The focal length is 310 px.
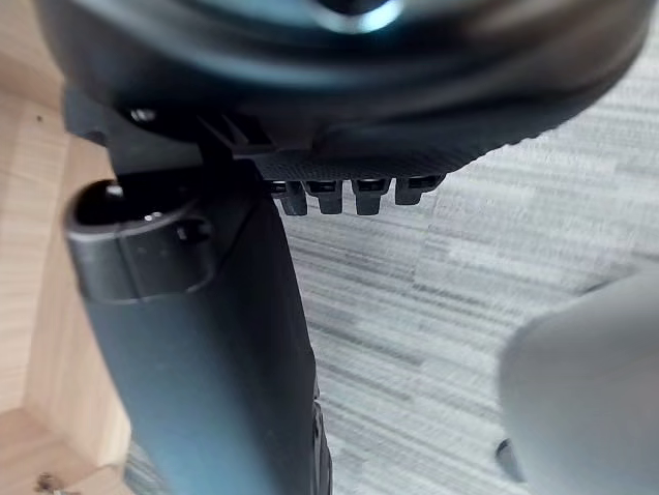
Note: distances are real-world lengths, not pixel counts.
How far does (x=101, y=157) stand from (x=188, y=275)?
92.8cm

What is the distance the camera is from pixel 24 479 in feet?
2.133

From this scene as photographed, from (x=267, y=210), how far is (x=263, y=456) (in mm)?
50

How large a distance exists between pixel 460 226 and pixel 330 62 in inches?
21.71

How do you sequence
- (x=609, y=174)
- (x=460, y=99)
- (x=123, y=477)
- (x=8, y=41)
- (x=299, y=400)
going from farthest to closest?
(x=123, y=477)
(x=609, y=174)
(x=8, y=41)
(x=299, y=400)
(x=460, y=99)

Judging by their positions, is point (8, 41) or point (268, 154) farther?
point (8, 41)

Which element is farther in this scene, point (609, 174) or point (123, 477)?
point (123, 477)

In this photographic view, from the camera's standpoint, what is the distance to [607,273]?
0.466 metres

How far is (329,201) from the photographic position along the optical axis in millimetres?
127

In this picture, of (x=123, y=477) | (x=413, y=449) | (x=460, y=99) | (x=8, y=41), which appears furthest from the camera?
(x=123, y=477)

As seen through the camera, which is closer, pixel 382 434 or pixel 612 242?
pixel 612 242

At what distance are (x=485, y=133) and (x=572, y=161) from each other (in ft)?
1.876

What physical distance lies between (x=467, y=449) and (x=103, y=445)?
2.706 feet

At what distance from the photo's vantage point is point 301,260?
65.9 cm

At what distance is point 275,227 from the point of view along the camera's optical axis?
0.230 ft

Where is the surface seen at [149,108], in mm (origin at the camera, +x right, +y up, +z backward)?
(-28, 22, -50)

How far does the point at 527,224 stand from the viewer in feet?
1.674

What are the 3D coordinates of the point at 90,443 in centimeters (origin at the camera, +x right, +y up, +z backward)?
(-58.9, -48.4, -77.4)

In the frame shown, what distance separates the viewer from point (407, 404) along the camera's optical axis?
56.2 cm

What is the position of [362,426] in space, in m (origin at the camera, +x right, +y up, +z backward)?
(0.063, -0.337, -0.590)

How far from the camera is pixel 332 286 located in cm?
62.9

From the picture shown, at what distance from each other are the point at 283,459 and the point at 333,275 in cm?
56.2

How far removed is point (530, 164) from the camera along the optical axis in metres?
0.515
